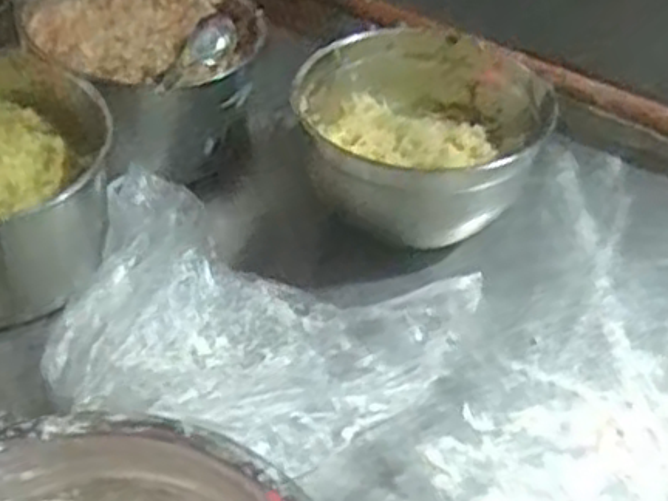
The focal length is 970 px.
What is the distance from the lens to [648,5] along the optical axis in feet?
4.750

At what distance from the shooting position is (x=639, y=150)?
0.938 metres

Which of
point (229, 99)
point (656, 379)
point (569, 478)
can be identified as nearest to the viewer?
point (569, 478)

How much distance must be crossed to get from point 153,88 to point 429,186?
0.763 feet

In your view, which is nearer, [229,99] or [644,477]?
[644,477]

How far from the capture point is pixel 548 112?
0.820m

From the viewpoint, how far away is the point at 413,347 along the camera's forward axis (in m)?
0.749

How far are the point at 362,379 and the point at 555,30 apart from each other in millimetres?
860

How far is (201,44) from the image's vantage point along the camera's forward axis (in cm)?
85.6

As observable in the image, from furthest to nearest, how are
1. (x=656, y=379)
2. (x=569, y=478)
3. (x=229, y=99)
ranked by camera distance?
(x=229, y=99)
(x=656, y=379)
(x=569, y=478)

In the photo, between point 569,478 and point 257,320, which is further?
point 257,320

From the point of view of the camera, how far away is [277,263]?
808 millimetres

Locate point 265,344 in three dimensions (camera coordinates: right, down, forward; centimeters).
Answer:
(-5.3, 7.2, 74.2)

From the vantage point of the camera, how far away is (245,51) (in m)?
0.861

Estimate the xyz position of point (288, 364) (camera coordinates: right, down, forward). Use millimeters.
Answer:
(-34, 86, 726)

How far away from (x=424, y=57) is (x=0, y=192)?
0.386 meters

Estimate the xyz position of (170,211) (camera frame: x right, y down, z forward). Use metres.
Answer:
(-0.135, -0.032, 0.806)

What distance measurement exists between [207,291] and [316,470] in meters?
0.188

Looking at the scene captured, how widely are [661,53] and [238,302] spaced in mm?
958

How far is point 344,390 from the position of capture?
0.703 m

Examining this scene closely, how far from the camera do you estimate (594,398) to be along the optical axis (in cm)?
73.6

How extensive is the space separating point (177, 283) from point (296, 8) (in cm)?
49.1

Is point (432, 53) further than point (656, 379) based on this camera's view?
Yes
